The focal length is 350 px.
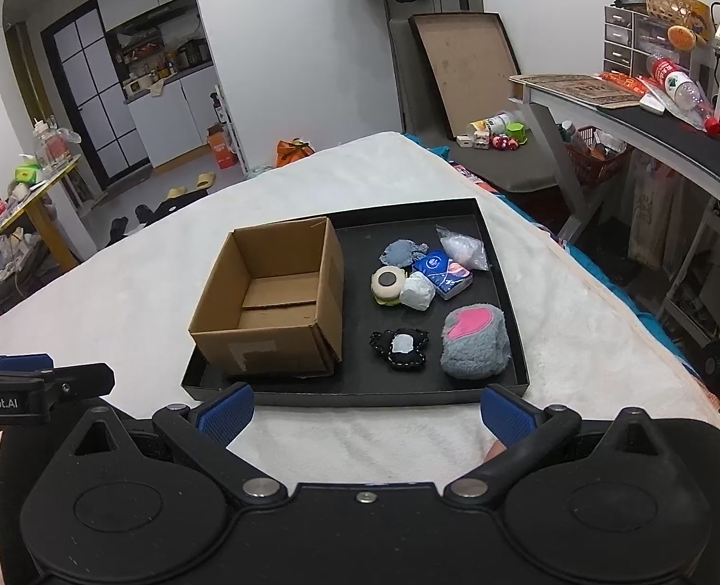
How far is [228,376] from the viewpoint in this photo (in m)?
0.411

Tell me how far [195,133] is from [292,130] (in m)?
1.352

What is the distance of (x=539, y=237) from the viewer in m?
0.501

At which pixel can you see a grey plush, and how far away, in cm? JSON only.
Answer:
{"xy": [475, 343], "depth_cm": 33.6}

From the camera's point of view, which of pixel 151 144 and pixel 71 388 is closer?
pixel 71 388

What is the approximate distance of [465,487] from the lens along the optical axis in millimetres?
54

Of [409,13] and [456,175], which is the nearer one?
[456,175]

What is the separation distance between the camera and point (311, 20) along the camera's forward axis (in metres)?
1.335

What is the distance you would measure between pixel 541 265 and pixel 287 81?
1585 millimetres

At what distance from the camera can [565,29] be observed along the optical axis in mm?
650

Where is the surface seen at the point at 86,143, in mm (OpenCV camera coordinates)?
(-2623, -1444, 2398)

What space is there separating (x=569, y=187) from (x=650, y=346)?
461 millimetres

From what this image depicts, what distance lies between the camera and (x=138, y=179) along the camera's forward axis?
2.616 m

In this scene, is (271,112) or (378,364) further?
(271,112)

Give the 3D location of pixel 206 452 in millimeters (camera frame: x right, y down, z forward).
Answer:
(-33, 34, 65)

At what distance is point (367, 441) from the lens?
1.149ft

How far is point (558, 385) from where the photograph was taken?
1.136ft

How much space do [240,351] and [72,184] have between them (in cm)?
347.4
